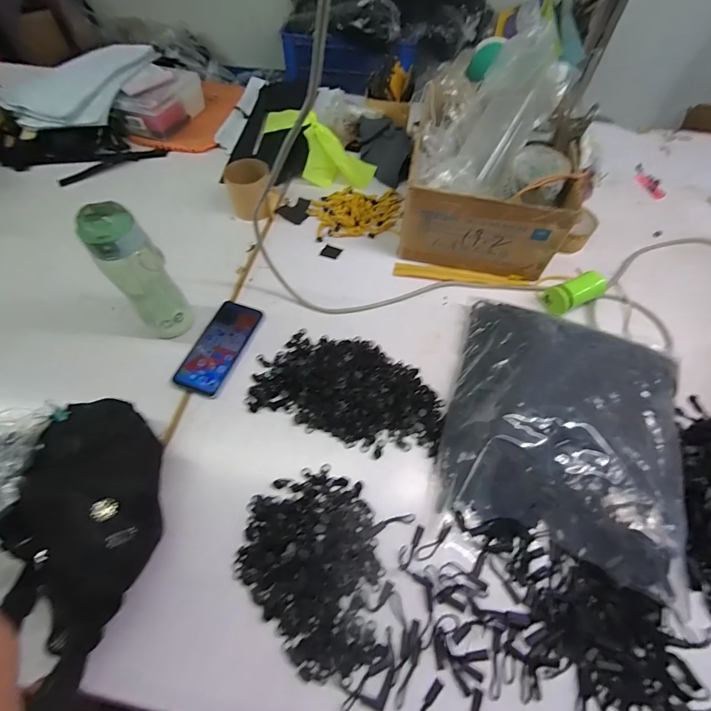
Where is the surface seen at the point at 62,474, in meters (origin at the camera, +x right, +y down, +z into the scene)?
(-0.319, 0.130, 0.399)

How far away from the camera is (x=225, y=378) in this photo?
53.8 cm

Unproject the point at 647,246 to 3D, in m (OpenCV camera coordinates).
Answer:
(0.559, -0.209, 0.701)

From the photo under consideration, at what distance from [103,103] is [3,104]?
0.220 metres

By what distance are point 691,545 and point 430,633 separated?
33.0 centimetres

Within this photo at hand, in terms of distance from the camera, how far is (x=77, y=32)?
1931 millimetres

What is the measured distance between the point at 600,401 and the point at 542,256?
26.8 centimetres

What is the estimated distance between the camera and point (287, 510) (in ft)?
1.465

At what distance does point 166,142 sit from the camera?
0.864m

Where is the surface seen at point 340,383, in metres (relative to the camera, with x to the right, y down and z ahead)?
(-0.021, 0.040, 0.521)

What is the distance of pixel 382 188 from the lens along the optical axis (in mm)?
792

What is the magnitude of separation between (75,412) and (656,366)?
77.5 centimetres

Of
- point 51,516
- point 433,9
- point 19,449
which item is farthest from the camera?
point 433,9

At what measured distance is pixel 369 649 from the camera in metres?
0.381

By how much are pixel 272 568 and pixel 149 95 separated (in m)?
0.989

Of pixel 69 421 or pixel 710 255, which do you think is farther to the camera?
pixel 710 255

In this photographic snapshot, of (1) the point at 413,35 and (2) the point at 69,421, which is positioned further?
(1) the point at 413,35

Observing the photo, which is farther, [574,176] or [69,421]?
[574,176]

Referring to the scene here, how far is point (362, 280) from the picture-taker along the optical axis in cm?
67.8

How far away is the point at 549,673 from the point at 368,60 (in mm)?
2017

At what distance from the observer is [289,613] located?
0.395 metres

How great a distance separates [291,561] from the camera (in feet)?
1.351

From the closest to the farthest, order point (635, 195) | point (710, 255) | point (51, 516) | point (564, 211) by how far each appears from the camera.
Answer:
point (51, 516)
point (564, 211)
point (710, 255)
point (635, 195)
